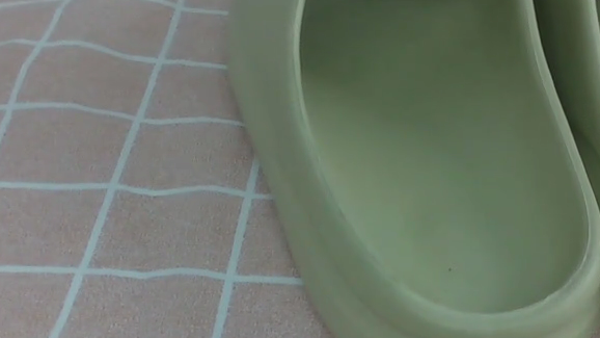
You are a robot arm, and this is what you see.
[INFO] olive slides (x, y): [432, 163]
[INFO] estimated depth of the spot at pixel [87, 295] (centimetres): 29.7
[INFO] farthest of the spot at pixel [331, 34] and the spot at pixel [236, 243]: spot at pixel [331, 34]
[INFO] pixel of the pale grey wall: Not in view.
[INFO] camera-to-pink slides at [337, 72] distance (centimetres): Not found.
